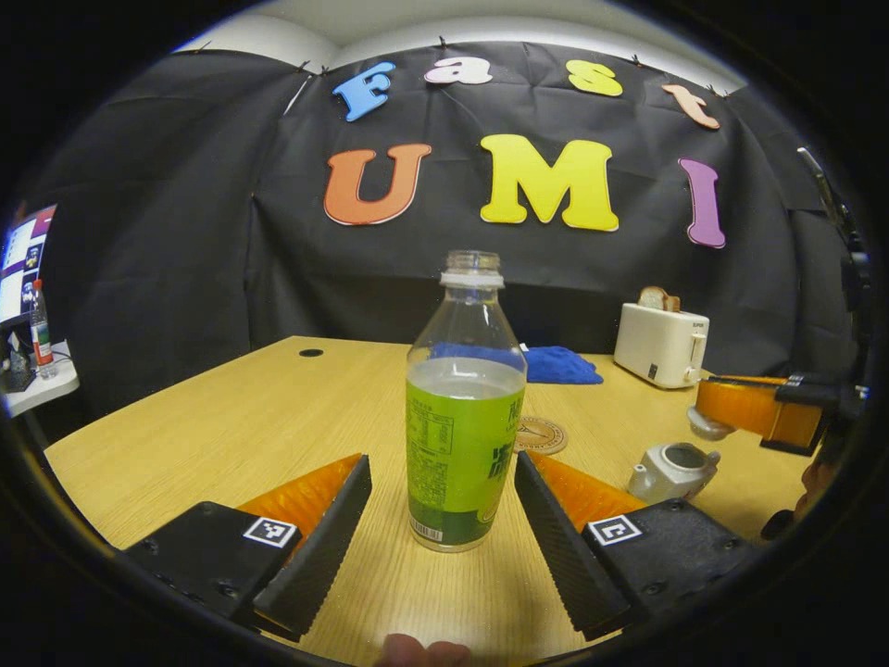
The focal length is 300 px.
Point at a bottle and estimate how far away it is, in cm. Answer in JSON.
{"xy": [467, 364], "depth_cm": 11.1}
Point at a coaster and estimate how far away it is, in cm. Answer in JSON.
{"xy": [541, 436], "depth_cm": 28.6}
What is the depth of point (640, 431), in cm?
28.2
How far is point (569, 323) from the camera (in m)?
0.631
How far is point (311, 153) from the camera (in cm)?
63.5
